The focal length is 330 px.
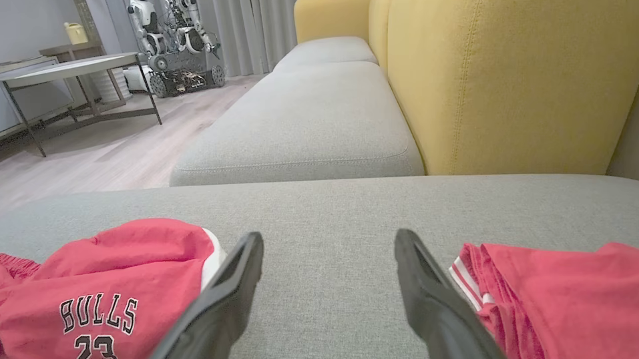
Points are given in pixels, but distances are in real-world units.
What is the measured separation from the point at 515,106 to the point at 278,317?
501 mm

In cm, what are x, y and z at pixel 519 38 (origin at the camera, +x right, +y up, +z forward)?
(29.4, 20.7, 49.6)

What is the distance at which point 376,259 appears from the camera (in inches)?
12.36

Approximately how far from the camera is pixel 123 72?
3371mm

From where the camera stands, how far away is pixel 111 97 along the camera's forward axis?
309.0cm

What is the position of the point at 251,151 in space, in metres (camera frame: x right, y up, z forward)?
(-0.146, 0.058, 0.718)

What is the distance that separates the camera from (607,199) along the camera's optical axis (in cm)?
38.9

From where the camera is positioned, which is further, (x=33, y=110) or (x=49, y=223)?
(x=33, y=110)

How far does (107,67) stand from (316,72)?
1.43m

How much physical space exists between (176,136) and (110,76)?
58.71 inches

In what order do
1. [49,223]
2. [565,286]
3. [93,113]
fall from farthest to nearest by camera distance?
1. [93,113]
2. [49,223]
3. [565,286]

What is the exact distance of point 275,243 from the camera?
0.35 m

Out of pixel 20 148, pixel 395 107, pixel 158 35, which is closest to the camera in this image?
pixel 395 107

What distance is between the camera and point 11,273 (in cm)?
30.5

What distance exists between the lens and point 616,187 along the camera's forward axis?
42.5 cm

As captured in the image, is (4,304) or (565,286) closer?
(565,286)

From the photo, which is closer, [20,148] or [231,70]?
[20,148]

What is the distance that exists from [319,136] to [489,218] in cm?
43.7

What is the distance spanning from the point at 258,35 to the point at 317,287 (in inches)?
150.12

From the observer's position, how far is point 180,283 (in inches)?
9.77

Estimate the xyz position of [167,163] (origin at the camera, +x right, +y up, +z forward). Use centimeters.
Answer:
(-76.9, 8.0, 169.1)

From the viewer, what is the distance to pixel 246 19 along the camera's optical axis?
3.62 metres

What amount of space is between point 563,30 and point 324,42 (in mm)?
2205
